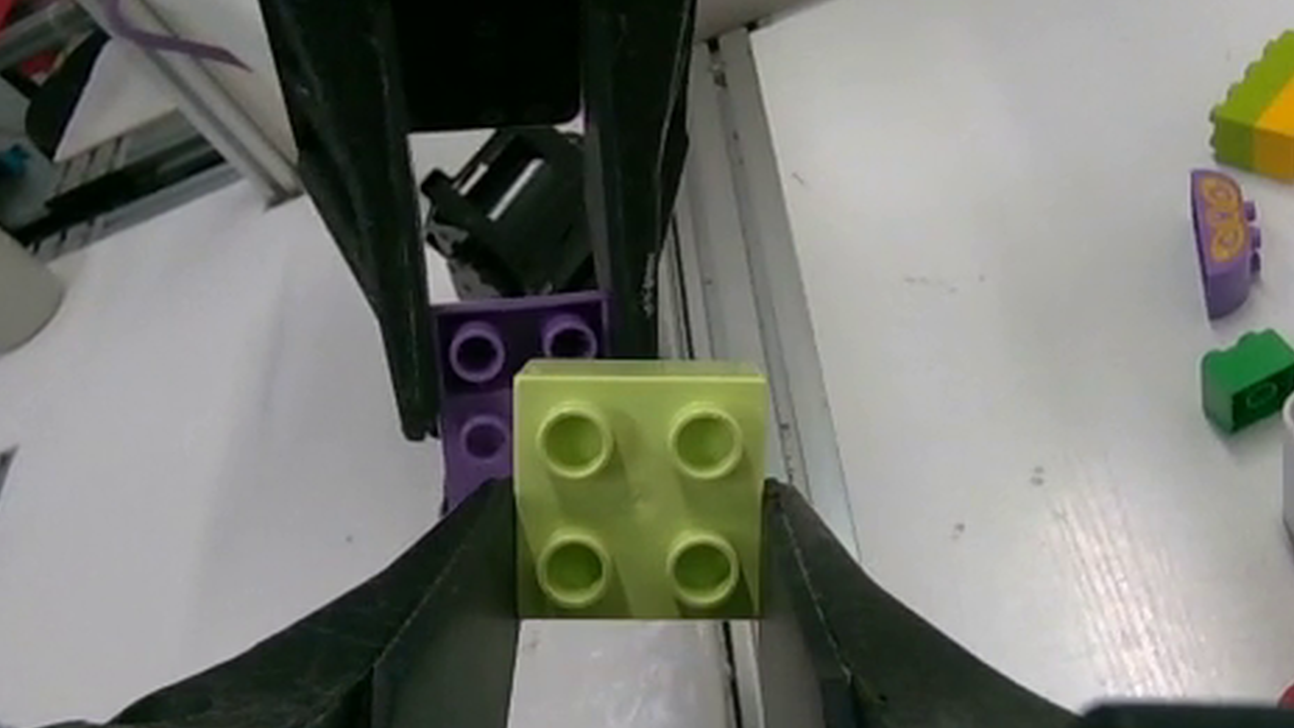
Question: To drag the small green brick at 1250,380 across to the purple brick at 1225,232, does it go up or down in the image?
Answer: up

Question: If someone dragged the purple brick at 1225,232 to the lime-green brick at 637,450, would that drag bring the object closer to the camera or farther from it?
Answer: closer

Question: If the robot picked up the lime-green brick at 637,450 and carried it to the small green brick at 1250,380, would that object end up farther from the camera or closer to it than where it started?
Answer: farther

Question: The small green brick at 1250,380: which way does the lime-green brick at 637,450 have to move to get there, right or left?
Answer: right

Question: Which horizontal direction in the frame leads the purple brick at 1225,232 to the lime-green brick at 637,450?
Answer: left

